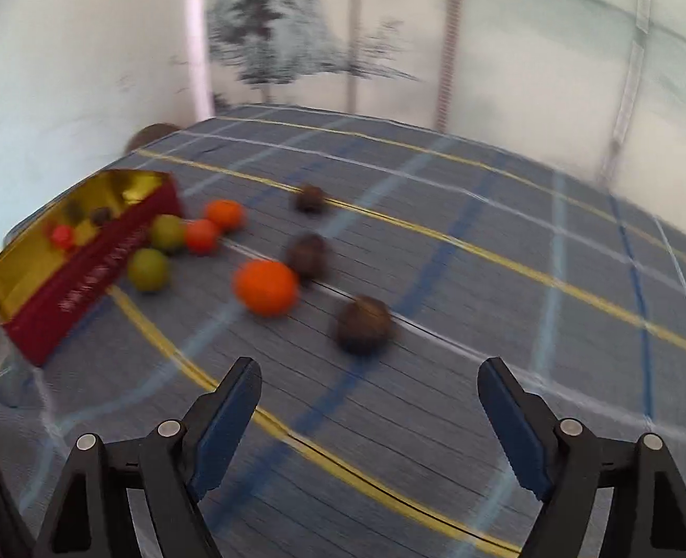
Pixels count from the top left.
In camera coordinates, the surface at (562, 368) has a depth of 180 millimeters.
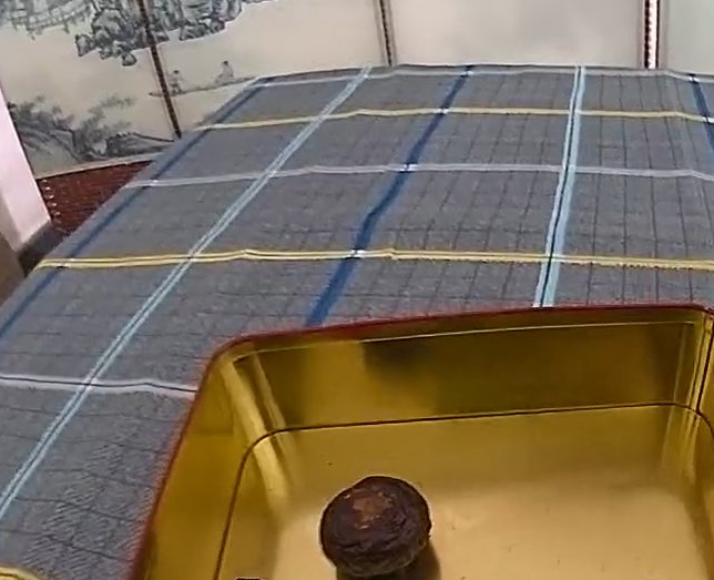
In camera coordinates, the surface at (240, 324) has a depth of 332 millimeters.
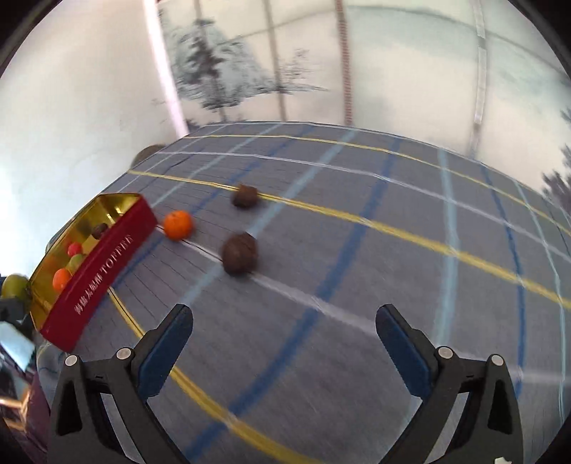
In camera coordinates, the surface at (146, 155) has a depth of 1371 millimeters.
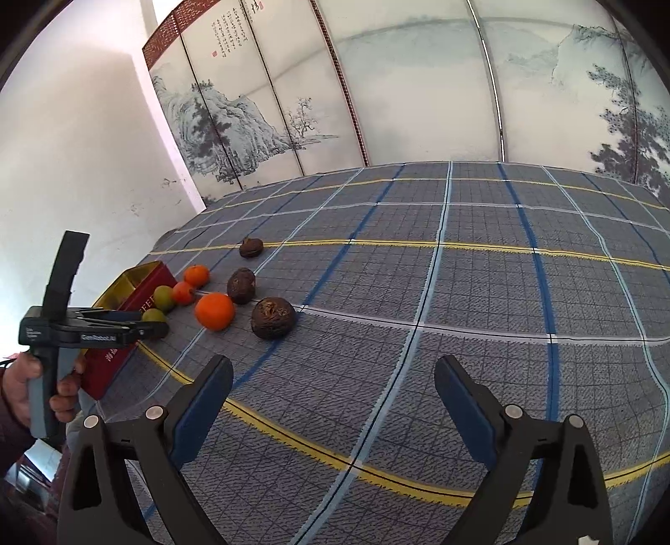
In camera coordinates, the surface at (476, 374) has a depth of 136 millimeters.
